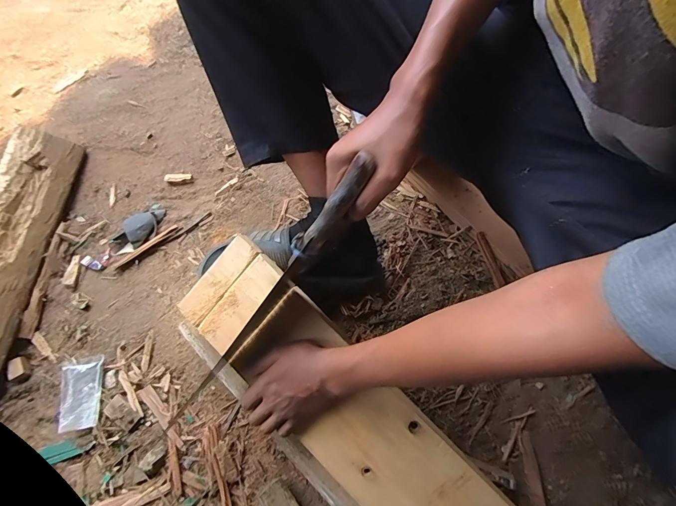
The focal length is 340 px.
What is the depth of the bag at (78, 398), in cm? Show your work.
Opposite edges: (82, 358), (78, 431)
True size: about 10.9 cm
Size in pixels = sqrt((82 - 78)^2 + (431 - 358)^2) = 73 px
Distance = focal length * true size / size in pixels = 340 * 10.9 / 73 = 50.8 cm
